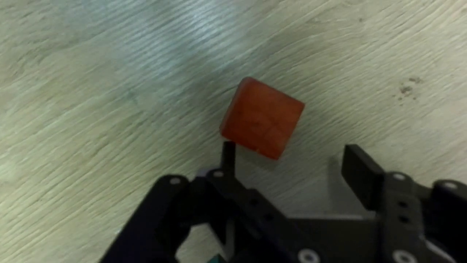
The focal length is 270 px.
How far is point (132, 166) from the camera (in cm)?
19.1
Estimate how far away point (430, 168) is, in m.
0.210
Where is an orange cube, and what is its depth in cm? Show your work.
Location: (261, 117)
Edges: (247, 147), (275, 89)
Apparent size = √((275 - 247)² + (147 - 89)²) = 64 px
Actual size ≈ 3.9 cm
Depth = focal length × actual size / apparent size = 270 × 3.9 / 64 = 16.5 cm
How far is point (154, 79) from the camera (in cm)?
18.5
